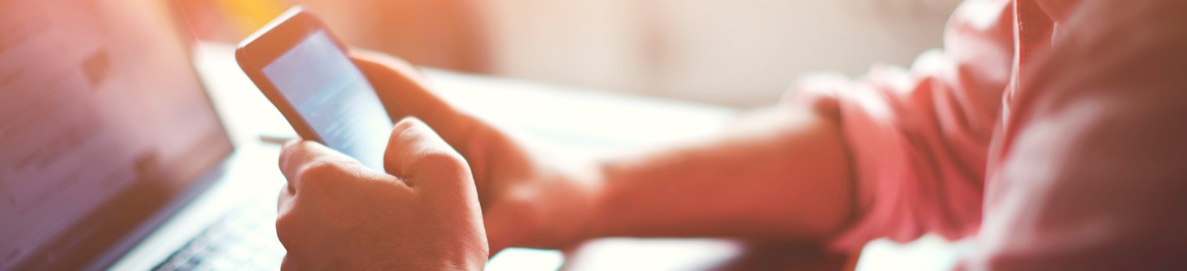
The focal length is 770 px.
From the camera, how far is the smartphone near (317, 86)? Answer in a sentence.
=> From where the picture was taken, the smartphone near (317, 86) is about 40.6 cm away.
